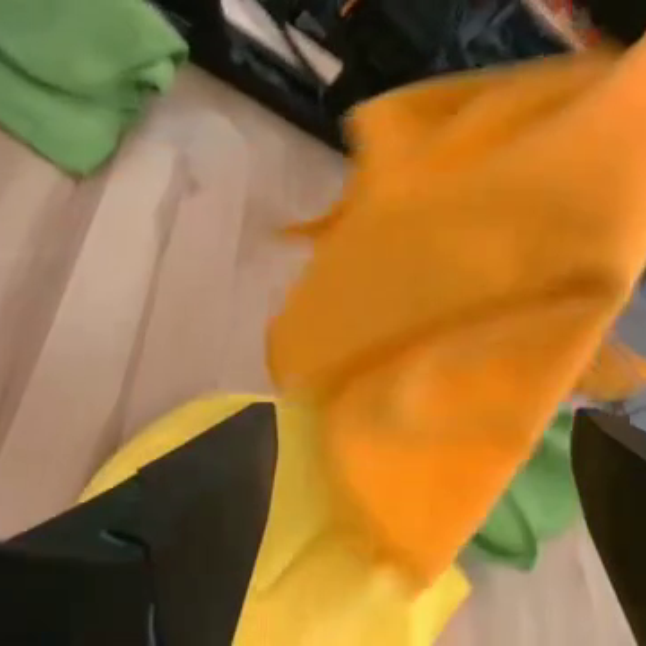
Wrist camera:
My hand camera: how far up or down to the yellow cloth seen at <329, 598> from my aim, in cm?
Down 16 centimeters

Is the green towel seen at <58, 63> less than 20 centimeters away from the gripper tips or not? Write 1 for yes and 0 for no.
0

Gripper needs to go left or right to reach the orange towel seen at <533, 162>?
Right

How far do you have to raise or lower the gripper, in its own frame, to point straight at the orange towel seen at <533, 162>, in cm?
Up 4 centimeters

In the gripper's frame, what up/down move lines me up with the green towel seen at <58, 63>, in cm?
Up 8 centimeters

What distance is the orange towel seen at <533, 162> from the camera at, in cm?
About 17 centimeters

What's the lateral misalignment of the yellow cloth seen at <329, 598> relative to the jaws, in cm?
Left 3 centimeters

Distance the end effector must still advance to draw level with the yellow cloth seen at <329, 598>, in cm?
About 12 centimeters

